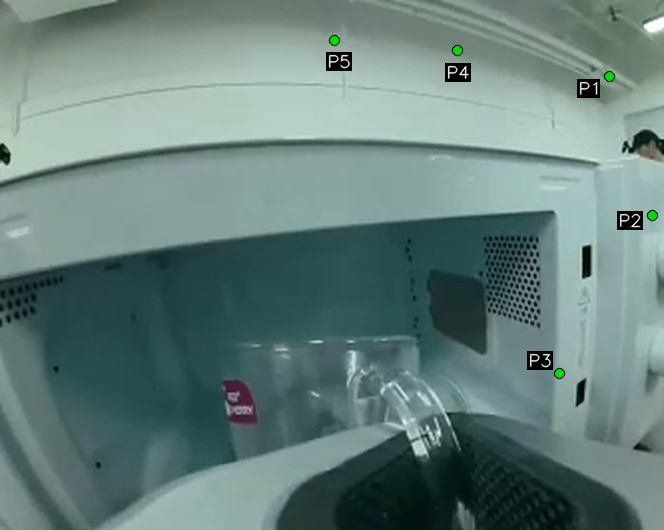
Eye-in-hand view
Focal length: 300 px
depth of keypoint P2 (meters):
0.12
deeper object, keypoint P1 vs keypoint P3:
keypoint P1
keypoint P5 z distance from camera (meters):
2.15
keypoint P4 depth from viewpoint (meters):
2.32
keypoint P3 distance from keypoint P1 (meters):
4.35
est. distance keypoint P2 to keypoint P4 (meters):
3.10
